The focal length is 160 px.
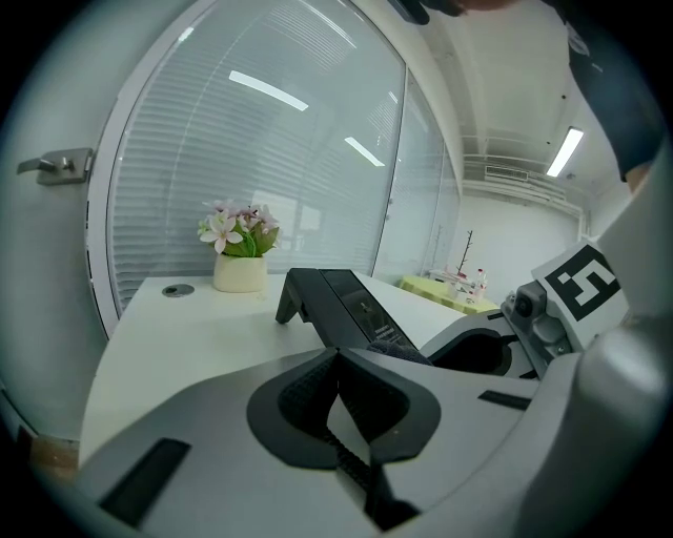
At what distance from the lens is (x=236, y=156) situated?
1.077ft

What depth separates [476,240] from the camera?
103.22 inches

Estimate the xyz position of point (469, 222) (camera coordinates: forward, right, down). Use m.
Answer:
(2.709, 2.804, -1.042)

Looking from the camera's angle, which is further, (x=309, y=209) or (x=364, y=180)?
(x=364, y=180)

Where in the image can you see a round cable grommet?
(178, 289)

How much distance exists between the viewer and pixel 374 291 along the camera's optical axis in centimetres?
54.0

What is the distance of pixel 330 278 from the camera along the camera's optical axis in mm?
223

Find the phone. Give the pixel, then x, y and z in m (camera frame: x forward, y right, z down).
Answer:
[346, 304], at (0.197, 0.012, 0.041)

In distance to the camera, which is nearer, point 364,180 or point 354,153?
point 354,153

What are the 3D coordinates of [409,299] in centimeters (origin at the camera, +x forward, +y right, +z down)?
(52.2, 25.5, 10.0)

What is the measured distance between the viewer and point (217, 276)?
29.0 centimetres

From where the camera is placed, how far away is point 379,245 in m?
0.892

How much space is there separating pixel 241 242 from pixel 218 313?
0.510ft

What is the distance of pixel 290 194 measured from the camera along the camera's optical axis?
0.476 m

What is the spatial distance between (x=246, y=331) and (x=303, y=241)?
0.407 meters

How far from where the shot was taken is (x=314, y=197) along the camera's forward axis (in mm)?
540

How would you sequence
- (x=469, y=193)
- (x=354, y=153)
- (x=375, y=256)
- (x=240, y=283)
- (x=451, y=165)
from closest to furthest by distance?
(x=240, y=283) → (x=354, y=153) → (x=375, y=256) → (x=451, y=165) → (x=469, y=193)

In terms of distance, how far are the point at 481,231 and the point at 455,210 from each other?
30.40 inches

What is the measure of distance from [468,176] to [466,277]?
2374 millimetres
